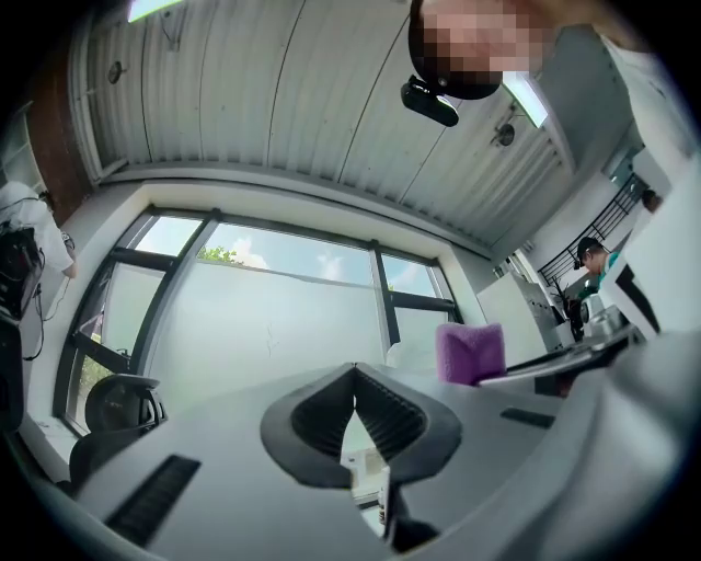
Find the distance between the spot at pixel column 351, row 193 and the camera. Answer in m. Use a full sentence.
The distance from the camera to the spot at pixel column 351, row 193 is 1.48 metres.

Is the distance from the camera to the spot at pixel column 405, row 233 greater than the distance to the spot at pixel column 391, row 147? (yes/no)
Yes.

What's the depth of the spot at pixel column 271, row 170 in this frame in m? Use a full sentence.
The spot at pixel column 271, row 170 is at a depth of 1.32 metres.

